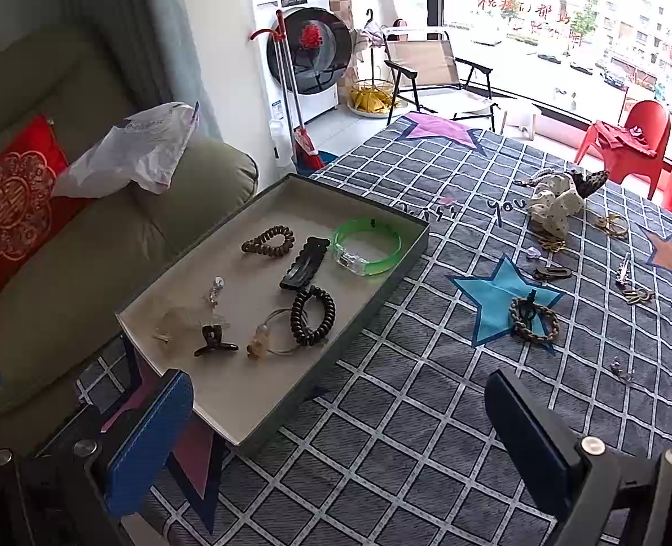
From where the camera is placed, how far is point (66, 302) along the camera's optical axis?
1.701ft

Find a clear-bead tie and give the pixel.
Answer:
(264, 338)

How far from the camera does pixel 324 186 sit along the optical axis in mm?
434

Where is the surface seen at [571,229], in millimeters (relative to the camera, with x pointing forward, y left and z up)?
(397, -325, 61)

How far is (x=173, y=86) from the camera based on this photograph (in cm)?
79.7

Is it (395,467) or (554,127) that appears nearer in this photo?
(395,467)

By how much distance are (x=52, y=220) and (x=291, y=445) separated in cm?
84.8

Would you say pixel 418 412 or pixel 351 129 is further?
pixel 351 129

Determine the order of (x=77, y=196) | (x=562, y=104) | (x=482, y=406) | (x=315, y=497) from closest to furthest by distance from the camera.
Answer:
(x=315, y=497), (x=482, y=406), (x=77, y=196), (x=562, y=104)

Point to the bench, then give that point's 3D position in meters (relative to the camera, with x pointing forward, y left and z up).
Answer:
[403, 482], at (0.225, -0.051, -0.158)

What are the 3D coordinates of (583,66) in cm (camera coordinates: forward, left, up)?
(134.1, -141.7, 118.9)

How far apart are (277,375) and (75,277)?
0.529 metres

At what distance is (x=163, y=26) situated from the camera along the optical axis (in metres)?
0.664

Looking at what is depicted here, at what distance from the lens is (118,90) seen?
84.8 cm

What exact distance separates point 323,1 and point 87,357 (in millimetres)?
1956

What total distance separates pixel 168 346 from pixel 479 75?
6.370 feet

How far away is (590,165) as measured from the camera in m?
1.414

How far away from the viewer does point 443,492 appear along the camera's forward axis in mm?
216

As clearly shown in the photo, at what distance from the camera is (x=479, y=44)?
165.7cm
